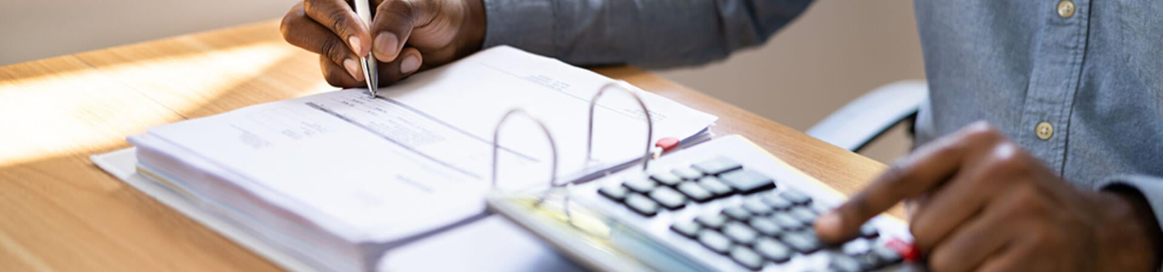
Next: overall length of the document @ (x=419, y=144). 29.0 cm.
